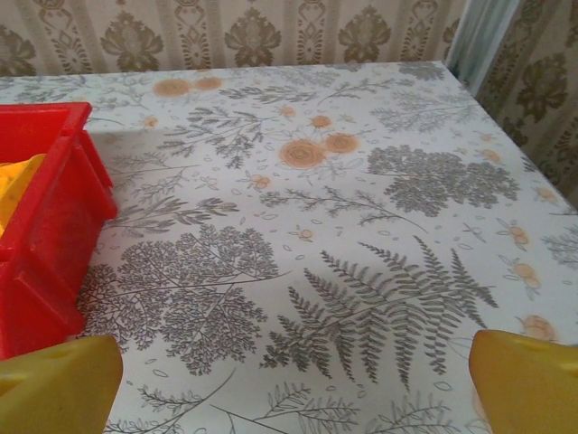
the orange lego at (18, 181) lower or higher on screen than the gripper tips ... higher
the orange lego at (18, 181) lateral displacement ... left: 15.3 centimetres
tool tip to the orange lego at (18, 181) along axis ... 11.6 centimetres
